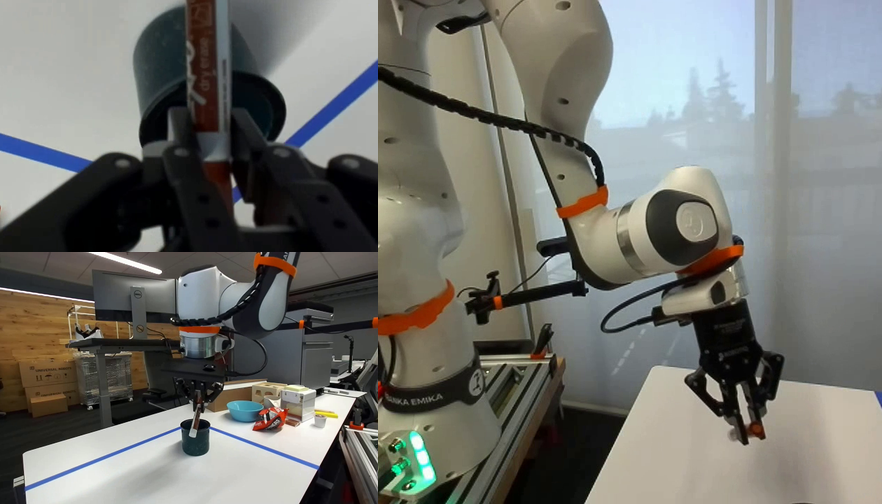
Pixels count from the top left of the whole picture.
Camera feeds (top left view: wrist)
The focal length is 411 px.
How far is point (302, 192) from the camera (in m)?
0.100
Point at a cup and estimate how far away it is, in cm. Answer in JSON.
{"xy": [161, 53], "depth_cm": 30.9}
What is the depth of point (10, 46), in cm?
34.5
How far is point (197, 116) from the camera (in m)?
0.159
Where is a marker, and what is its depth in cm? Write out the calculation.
Location: (208, 49)
Edges: (186, 66), (231, 64)
Apparent span = sqrt((231 - 186)^2 + (66 - 64)^2) = 45 px
True span: about 1.7 cm
Depth = focal length * true span / apparent span = 411 * 1.7 / 45 = 15.5 cm
